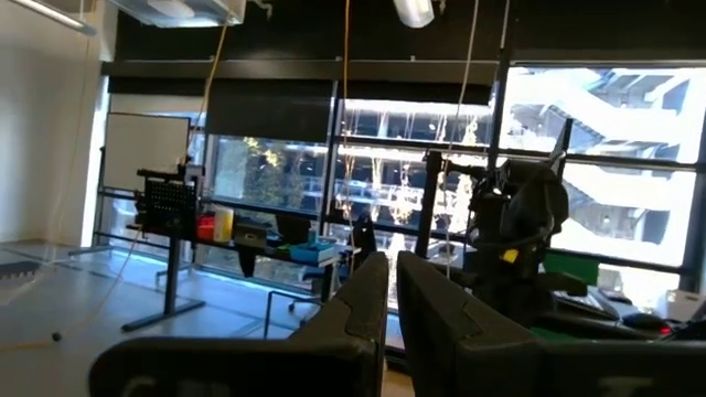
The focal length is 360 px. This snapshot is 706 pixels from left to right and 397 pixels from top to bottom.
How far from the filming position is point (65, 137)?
414.4 cm

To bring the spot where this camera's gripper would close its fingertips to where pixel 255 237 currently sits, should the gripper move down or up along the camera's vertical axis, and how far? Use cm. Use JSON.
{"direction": "down", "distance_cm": 21.3}

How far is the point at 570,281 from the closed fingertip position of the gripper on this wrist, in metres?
0.43

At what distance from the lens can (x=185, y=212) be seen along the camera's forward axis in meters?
2.41

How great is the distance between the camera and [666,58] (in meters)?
2.66

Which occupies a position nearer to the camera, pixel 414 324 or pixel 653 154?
pixel 414 324

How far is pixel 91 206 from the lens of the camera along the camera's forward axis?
4.42m

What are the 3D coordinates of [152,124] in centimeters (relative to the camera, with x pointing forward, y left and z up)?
(380.5, 218.4, 83.8)

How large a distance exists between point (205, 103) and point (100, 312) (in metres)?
2.30

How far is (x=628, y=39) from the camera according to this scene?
2725mm

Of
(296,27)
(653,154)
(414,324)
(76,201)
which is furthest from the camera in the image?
(76,201)

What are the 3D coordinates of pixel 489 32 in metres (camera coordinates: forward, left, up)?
(3.029, -1.135, 1.449)

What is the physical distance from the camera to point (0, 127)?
3.66 metres

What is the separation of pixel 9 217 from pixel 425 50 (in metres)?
4.68

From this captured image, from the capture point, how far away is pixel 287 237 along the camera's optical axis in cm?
240.9

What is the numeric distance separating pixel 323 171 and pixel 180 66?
2.12 meters

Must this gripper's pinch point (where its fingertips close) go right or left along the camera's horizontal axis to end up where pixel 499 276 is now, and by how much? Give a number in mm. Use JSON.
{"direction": "right", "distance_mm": 197}

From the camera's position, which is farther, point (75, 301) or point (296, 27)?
point (296, 27)

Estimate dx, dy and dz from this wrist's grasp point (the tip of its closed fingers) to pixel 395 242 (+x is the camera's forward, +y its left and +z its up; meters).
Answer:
(3.320, -0.365, -0.364)

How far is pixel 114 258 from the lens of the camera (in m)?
4.32

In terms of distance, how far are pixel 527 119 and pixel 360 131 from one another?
1.53 m

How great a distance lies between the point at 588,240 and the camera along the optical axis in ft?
9.90

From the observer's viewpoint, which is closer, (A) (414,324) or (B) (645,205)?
(A) (414,324)

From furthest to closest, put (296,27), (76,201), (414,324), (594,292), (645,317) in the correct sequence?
(76,201) → (296,27) → (594,292) → (645,317) → (414,324)

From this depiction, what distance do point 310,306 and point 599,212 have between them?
2.72 m

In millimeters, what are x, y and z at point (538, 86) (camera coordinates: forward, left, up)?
(3080, -1586, 1004)

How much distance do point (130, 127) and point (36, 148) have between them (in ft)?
3.61
